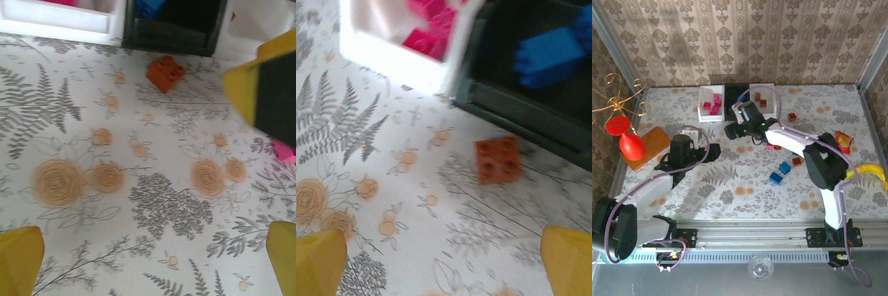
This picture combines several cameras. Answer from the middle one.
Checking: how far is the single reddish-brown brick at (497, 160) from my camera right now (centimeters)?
about 18 centimeters
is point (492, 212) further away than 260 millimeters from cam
no
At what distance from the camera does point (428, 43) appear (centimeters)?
about 22 centimeters
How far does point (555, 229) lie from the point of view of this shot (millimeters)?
about 86 millimeters
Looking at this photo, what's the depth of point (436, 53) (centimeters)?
about 22 centimeters
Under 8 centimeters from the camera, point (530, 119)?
no
